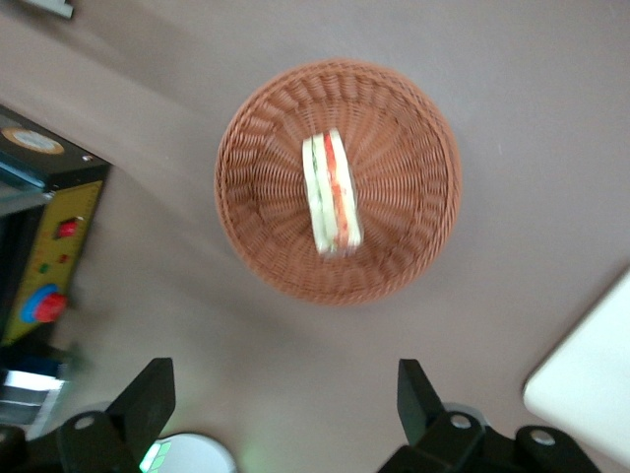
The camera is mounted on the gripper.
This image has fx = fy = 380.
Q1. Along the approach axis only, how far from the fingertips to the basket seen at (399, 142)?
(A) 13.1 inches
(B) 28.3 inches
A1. (A) 13.1 inches

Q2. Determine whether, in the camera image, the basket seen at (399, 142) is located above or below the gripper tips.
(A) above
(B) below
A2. (A) above

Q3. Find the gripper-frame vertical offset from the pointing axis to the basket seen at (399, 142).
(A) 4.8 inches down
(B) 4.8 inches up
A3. (B) 4.8 inches up

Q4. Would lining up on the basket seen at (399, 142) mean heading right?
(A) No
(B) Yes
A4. (B) Yes

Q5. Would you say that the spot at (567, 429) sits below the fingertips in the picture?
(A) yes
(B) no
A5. (A) yes

